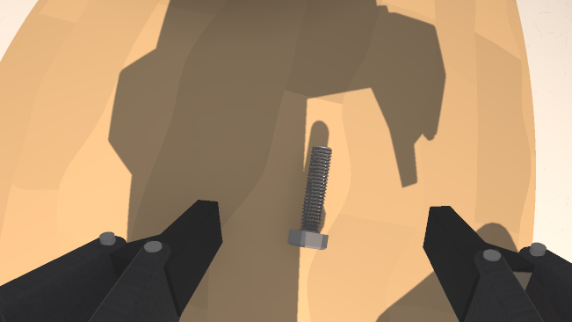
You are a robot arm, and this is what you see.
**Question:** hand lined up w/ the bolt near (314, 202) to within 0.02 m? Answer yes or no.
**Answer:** Yes.

